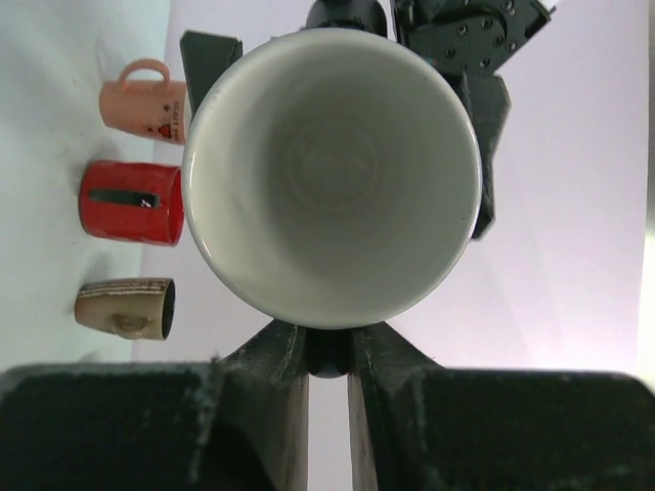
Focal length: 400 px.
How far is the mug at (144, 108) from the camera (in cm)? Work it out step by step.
Physical size ≈ 8.0 cm
Opposite edges: (139, 135), (155, 60)
Size in the image = √((155 - 139)² + (135 - 60)²) = 77 px
Distance from the camera = focal length × physical size / size in the image = 400 × 8.0 / 77 = 41.6 cm
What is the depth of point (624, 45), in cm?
73.3
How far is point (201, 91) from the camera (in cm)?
13.5
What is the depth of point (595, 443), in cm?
3.0
